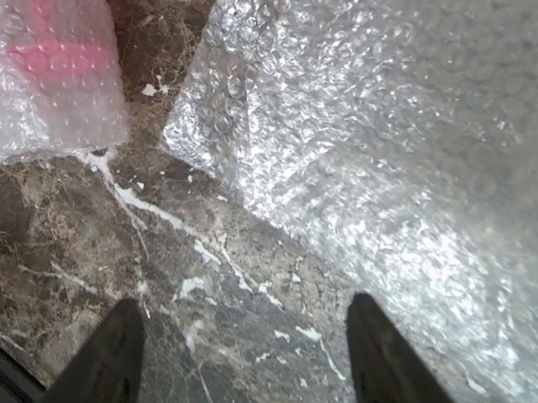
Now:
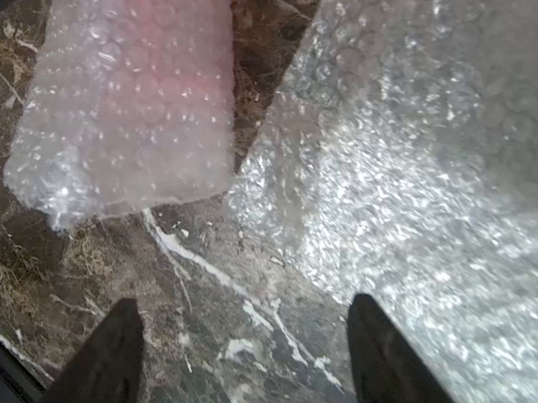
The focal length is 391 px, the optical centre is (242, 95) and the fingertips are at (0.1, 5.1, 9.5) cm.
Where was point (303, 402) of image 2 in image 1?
[250, 327]
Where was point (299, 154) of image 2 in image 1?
[227, 88]
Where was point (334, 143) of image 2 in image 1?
[258, 76]
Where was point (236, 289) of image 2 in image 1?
[187, 231]
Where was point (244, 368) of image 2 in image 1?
[197, 305]
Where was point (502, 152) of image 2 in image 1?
[403, 66]
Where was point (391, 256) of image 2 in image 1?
[313, 171]
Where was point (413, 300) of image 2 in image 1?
[333, 206]
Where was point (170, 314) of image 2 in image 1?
[129, 265]
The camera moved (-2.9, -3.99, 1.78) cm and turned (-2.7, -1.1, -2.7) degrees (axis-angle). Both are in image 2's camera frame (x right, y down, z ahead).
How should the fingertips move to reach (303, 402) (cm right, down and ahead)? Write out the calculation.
Same point in image 1: (250, 327)
Lens distortion: small
Corrected for the turn = (250, 327) rotated by (2.7, 1.1, 2.7) degrees = (247, 303)
Shift in y = 303 - 402 = -99 px
Pixels from centre = 303 - 95 = 208 px
Depth = (focal length * move down - pixels from centre * move ahead) / shift = (391 * (-3.99) - 208 * 1.78) / (-99) = (-1560.09 - 370.24) / (-99) = -1930.33 / (-99) = 19.5 cm
Right of the camera ≈ 3.0 cm
Down from the camera ≈ 14.3 cm
From the fingertips = (right, down, depth) - fingertips = (3.0, 14.3, 19.5) - (0.1, 5.1, 9.5) = (2.9, 9.2, 10.0) cm
Between the fingers? no
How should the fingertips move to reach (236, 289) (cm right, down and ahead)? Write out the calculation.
Same point in image 1: (187, 231)
Lens distortion: small
Corrected for the turn = (187, 231) rotated by (2.7, 1.1, 2.7) degrees = (190, 208)
Shift in y = 208 - 289 = -81 px
Pixels from centre = 208 - 95 = 113 px
Depth = (focal length * move down - pixels from centre * move ahead) / shift = (391 * (-3.99) - 113 * 1.78) / (-81) = (-1560.09 - 201.14) / (-81) = -1761.23 / (-81) = 21.7 cm
Right of the camera ≈ -0.4 cm
Down from the camera ≈ 10.1 cm
From the fingertips = (right, down, depth) - fingertips = (-0.4, 10.1, 21.7) - (0.1, 5.1, 9.5) = (-0.5, 5.0, 12.2) cm
Between the fingers? no
